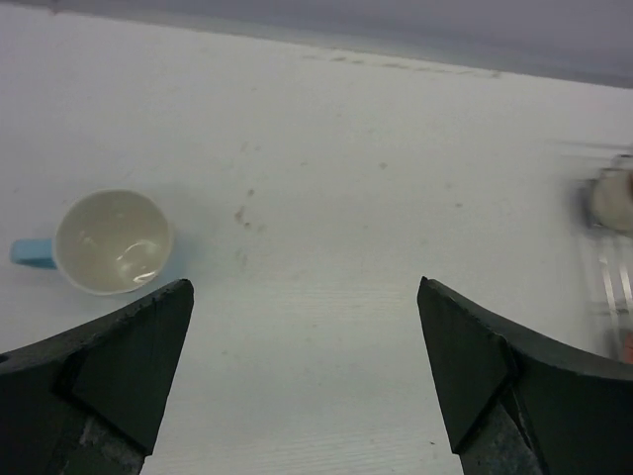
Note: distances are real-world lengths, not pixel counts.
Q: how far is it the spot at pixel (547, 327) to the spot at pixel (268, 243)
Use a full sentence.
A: The distance from the spot at pixel (547, 327) to the spot at pixel (268, 243) is 35.3 centimeters.
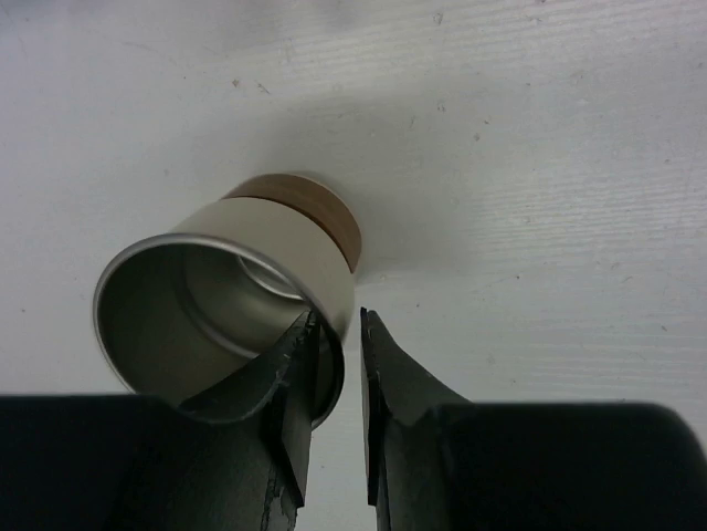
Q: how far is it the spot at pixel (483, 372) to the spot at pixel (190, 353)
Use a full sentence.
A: The distance from the spot at pixel (483, 372) to the spot at pixel (190, 353) is 13.3 centimeters.
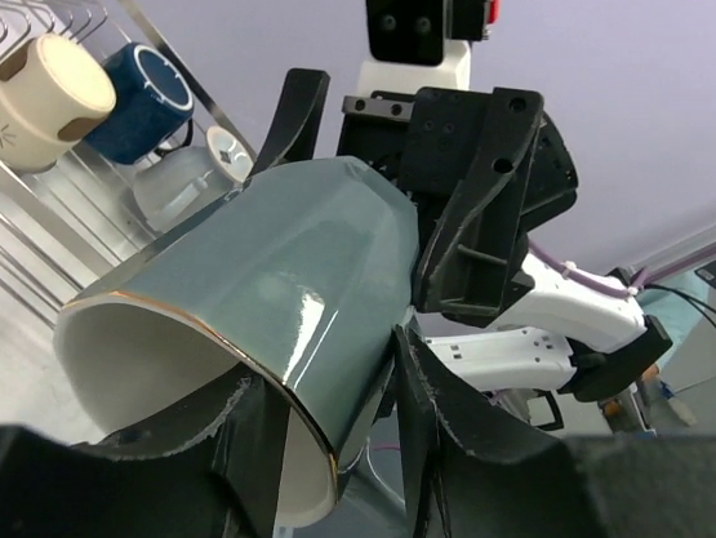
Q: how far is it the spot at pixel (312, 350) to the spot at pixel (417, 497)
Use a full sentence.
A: The distance from the spot at pixel (312, 350) to the spot at pixel (417, 497) is 4.2 centimeters.
